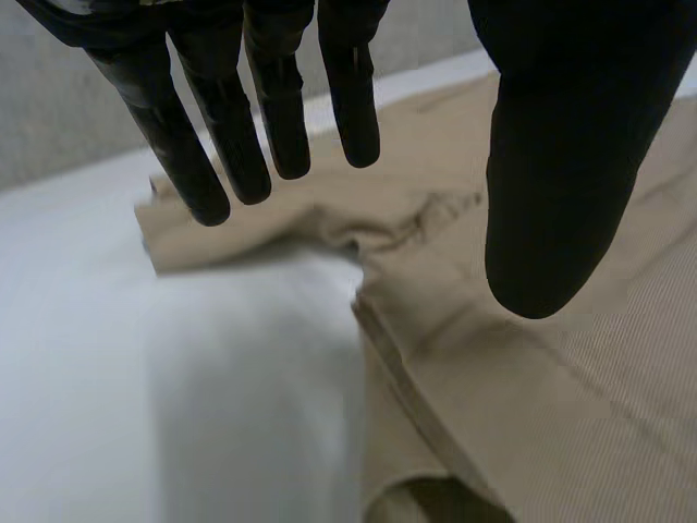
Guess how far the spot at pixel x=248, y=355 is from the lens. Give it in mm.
302 millimeters

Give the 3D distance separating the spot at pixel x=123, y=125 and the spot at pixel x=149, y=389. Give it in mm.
443 millimeters

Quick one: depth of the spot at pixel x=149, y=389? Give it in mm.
286 millimeters

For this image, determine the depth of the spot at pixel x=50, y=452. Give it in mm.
260 millimeters

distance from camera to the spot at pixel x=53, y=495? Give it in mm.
246 millimeters

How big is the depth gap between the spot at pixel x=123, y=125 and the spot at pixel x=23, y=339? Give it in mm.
256 millimeters

